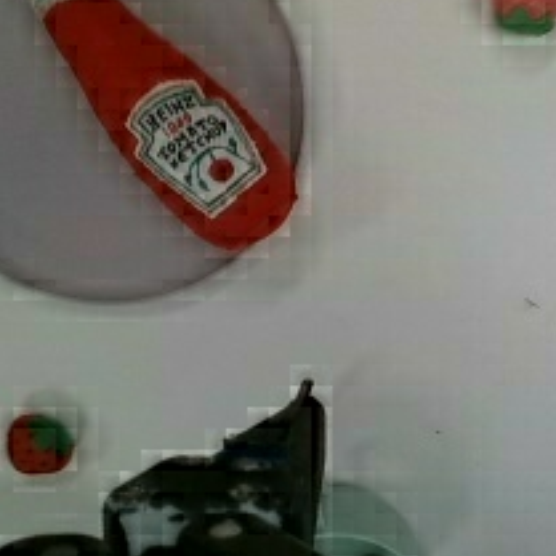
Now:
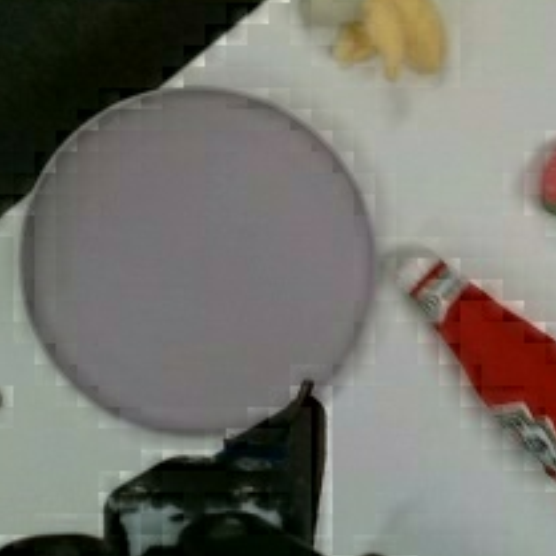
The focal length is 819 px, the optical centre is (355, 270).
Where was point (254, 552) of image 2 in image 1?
on the gripper
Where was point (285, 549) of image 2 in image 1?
on the gripper
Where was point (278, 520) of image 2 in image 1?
on the gripper
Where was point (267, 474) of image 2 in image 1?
on the gripper
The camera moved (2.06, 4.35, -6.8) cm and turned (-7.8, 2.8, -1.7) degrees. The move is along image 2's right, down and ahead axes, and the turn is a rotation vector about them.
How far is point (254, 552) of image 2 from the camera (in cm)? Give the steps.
Same point in image 1: it moves with the camera, so can't triangulate
Estimated depth ≈ 9.7 cm
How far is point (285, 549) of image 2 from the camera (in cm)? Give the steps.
Same point in image 1: it moves with the camera, so can't triangulate
Estimated depth ≈ 9.8 cm
